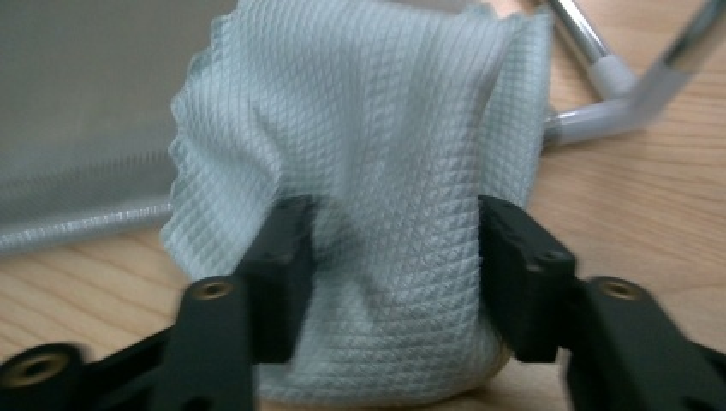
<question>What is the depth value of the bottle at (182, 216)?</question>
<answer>I don't see a bottle.</answer>
